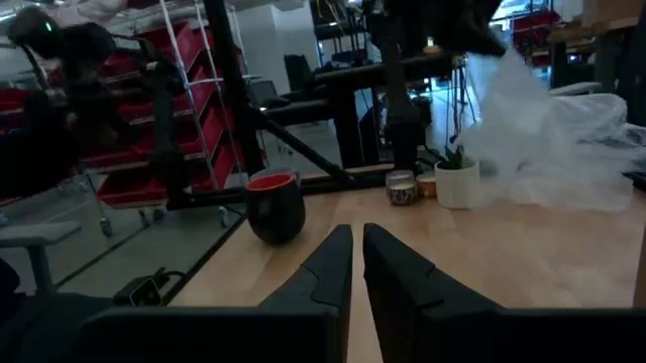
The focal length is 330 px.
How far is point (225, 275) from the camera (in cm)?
52.0
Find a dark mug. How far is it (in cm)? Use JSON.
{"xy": [275, 197], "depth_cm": 55.6}
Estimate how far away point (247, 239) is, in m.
0.632
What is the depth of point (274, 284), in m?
0.467
